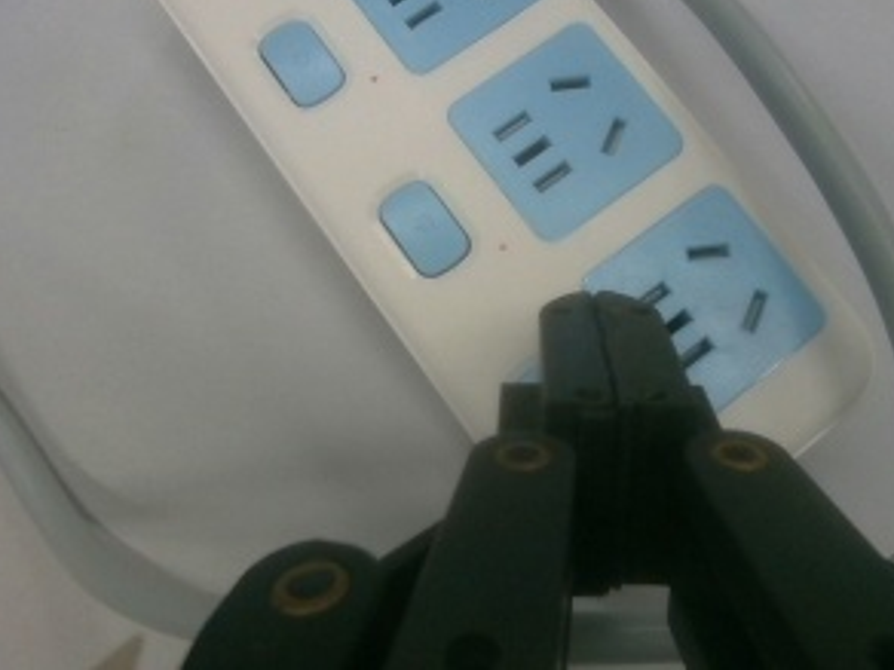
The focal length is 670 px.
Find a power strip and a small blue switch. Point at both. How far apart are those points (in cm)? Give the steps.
Power strip: pixel (509, 175), depth ≈ 12.6 cm
Small blue switch: pixel (414, 218), depth ≈ 12.4 cm
Gap across the image ≈ 1.9 cm
Depth gap = 12.6 - 12.4 = 0.2 cm
Distance = sqrt(gap across the image^2 + depth gap^2) = sqrt(1.9^2 + 0.2^2) = 1.9 cm
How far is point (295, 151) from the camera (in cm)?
12.7
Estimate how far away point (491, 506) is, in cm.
6.3
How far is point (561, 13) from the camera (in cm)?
13.2
